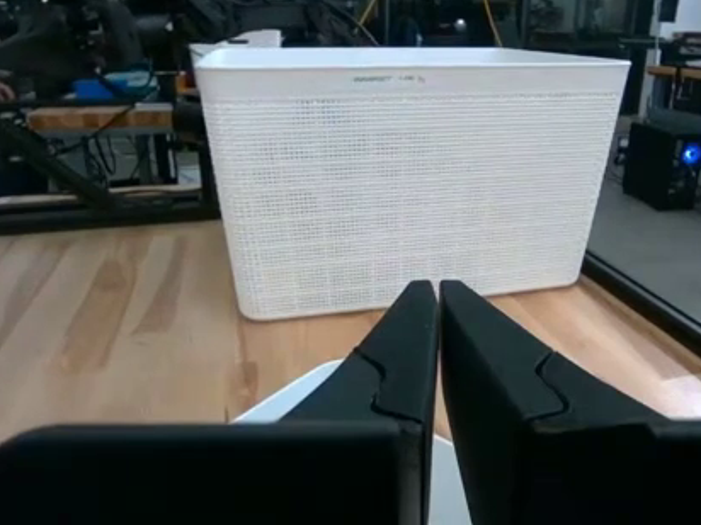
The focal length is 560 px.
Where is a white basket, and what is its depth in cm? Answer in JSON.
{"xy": [410, 158], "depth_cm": 45.2}
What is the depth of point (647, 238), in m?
3.131
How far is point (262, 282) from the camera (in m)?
0.468
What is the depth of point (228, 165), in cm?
41.9
